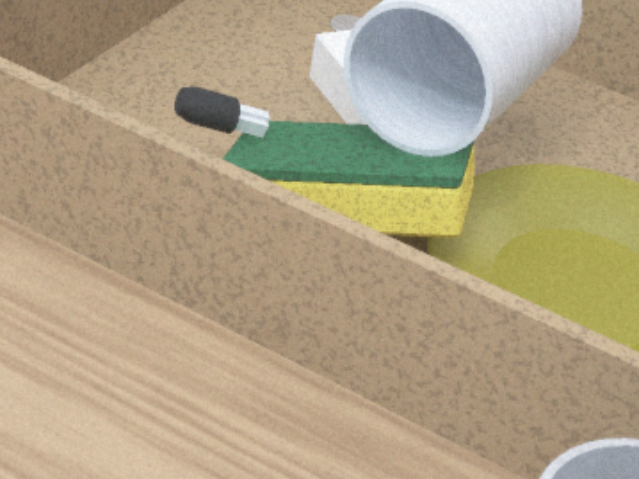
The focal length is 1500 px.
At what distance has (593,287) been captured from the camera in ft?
2.202

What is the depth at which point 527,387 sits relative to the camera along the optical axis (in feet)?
1.833

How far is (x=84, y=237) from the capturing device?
64.5cm

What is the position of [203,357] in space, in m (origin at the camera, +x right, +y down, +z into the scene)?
(-0.047, 0.048, 0.612)

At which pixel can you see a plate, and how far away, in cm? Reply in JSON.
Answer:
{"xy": [607, 260], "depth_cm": 68.8}

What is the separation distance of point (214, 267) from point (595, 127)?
26.3cm

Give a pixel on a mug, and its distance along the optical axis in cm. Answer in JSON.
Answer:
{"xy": [486, 2], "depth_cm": 62.6}

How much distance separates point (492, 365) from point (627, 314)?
12.1 cm

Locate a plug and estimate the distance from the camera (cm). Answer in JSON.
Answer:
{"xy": [219, 111], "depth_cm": 65.9}

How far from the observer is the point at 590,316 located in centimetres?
65.5

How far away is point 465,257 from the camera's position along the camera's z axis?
664 mm

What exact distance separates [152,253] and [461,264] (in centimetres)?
13.6

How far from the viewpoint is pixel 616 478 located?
18.54 inches

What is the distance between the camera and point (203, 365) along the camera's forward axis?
1.994 feet

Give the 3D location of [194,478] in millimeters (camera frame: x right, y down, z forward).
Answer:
(-46, 89, 560)

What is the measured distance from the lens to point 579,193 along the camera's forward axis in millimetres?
712

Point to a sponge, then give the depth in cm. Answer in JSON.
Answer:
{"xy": [362, 175], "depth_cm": 62.8}
